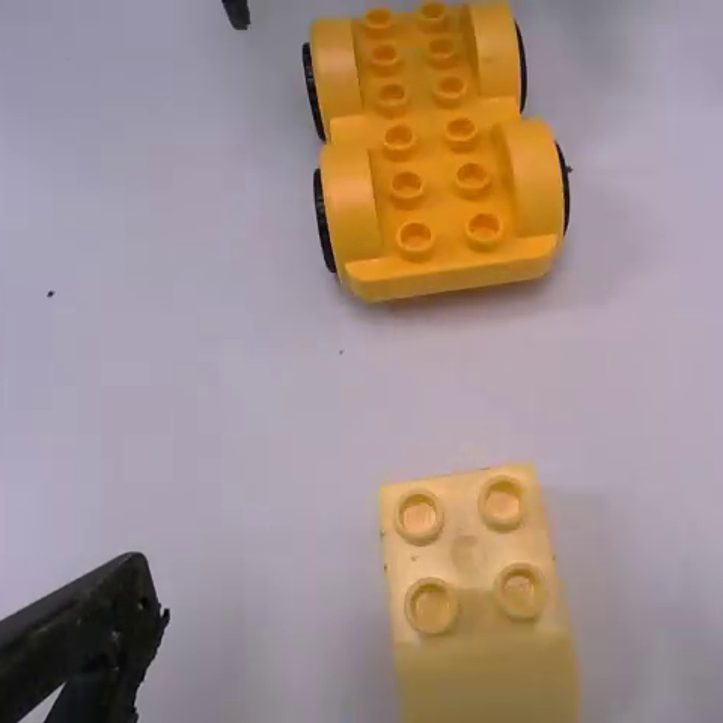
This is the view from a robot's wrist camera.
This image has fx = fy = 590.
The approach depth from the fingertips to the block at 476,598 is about 0.6 cm.
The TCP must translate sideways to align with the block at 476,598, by 0.6 cm right.
